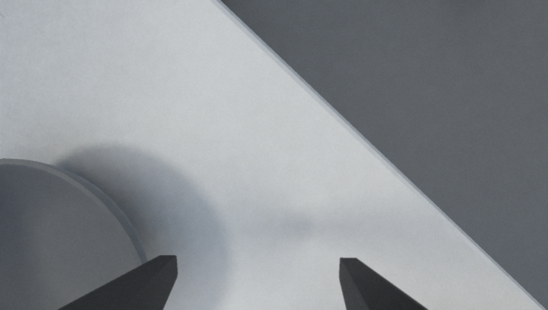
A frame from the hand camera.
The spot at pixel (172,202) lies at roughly 17 centimeters from the camera.
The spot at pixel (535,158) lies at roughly 73 centimeters from the camera.
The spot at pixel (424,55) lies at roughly 72 centimeters from the camera.
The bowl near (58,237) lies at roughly 19 centimeters from the camera.
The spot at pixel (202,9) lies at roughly 14 centimeters from the camera.
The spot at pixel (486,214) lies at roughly 78 centimeters from the camera.
